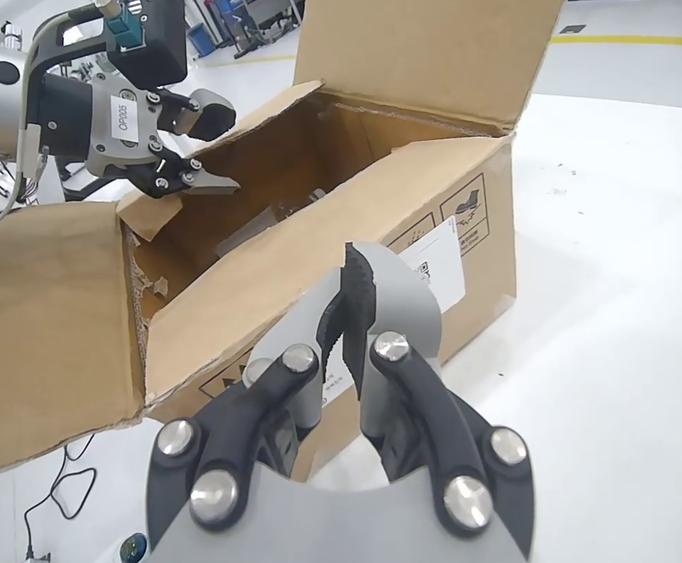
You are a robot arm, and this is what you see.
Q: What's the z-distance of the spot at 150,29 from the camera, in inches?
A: roughly 6.7 in
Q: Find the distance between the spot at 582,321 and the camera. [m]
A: roughly 0.254 m
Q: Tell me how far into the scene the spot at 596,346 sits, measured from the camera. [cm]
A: roughly 23.9 cm
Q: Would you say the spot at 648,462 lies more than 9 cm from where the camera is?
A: yep
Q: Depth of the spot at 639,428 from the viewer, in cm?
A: roughly 20.0 cm
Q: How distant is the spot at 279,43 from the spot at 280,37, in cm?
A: roughly 33.4 cm
